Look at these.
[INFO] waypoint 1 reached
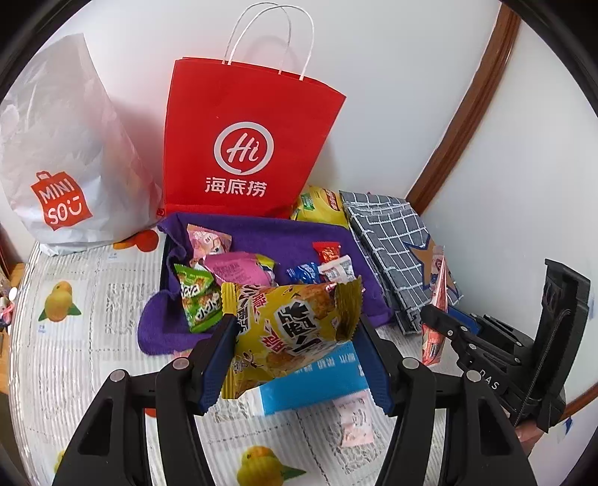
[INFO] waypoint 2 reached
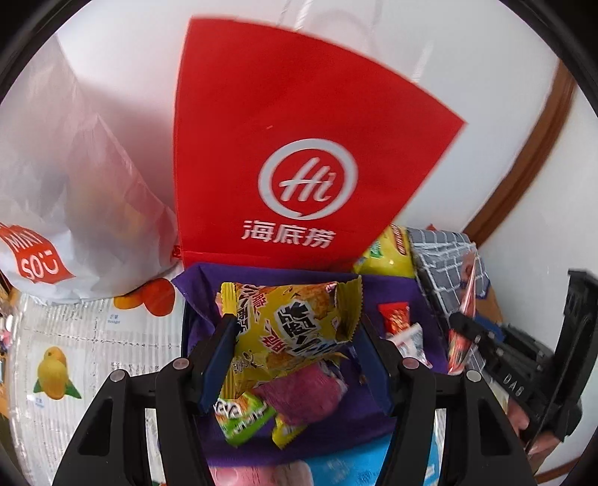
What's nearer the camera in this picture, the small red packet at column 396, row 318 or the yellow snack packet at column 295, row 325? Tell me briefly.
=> The yellow snack packet, I think.
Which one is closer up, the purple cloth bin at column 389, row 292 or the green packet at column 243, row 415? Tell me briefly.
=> Going with the green packet.
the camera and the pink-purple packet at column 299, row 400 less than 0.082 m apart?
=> no
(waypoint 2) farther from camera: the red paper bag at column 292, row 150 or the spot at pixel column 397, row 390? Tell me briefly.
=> The red paper bag at column 292, row 150 sits farther back.
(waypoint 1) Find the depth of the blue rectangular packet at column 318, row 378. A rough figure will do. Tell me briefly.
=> It's about 0.22 m away.
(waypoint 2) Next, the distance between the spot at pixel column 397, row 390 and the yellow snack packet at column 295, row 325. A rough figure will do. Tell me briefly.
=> roughly 0.05 m
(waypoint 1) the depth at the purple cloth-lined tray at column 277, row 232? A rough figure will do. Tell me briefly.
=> Somewhere near 0.41 m.
